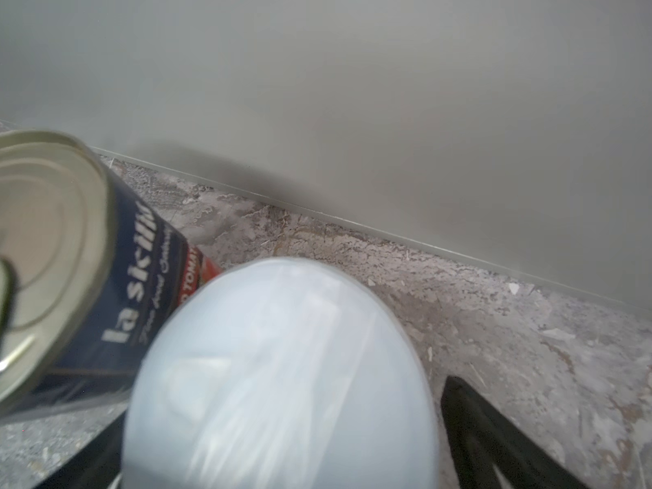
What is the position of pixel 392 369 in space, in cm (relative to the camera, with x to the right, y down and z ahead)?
(1.5, 2.7, 6.5)

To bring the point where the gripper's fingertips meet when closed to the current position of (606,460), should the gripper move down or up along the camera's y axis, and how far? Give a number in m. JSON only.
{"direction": "down", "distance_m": 0.039}

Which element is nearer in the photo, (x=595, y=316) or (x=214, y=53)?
(x=214, y=53)

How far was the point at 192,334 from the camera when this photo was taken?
0.225ft

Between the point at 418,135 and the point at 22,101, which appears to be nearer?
the point at 418,135

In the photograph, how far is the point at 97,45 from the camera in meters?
0.100

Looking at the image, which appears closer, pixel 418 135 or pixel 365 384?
pixel 365 384

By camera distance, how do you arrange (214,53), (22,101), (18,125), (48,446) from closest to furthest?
(214,53) < (48,446) < (22,101) < (18,125)

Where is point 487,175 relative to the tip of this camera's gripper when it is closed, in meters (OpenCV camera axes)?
(0.065, -0.071, 0.005)

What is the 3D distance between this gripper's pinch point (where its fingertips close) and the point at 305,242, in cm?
9.2

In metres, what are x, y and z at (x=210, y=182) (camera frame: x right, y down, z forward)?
(-0.080, -0.040, 0.180)

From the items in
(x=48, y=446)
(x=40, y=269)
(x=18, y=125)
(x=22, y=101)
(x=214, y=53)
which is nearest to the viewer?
(x=40, y=269)

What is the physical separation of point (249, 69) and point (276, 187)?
0.071m

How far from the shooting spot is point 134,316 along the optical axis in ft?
0.223

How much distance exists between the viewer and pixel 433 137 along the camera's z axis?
9.2cm

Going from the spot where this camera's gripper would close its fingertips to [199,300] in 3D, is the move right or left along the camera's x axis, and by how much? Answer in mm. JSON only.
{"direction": "left", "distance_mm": 25}

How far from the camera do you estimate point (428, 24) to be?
65 mm

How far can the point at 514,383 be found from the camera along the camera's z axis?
0.143 meters

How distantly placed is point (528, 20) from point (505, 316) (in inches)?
5.25

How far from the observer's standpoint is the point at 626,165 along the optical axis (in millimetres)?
82

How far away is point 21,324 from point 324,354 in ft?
0.213

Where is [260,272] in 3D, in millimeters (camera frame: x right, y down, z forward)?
(-19, 7, 75)

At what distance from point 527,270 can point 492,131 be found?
0.093 meters

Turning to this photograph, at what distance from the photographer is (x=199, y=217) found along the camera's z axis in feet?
0.592

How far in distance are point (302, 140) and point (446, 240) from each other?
0.291 feet

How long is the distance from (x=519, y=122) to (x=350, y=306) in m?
0.067

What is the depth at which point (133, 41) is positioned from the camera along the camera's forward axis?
9.3 centimetres
